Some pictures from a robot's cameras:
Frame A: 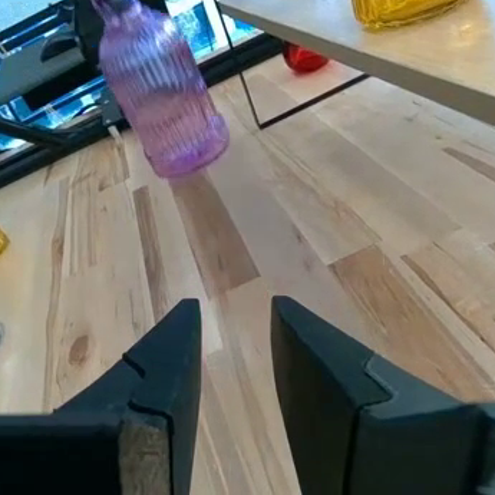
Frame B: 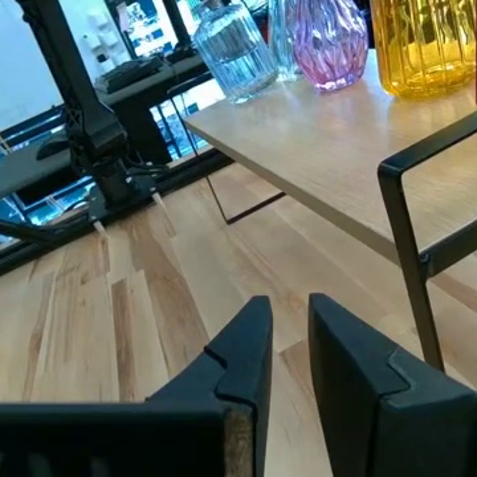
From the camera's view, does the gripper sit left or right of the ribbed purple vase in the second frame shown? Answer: left
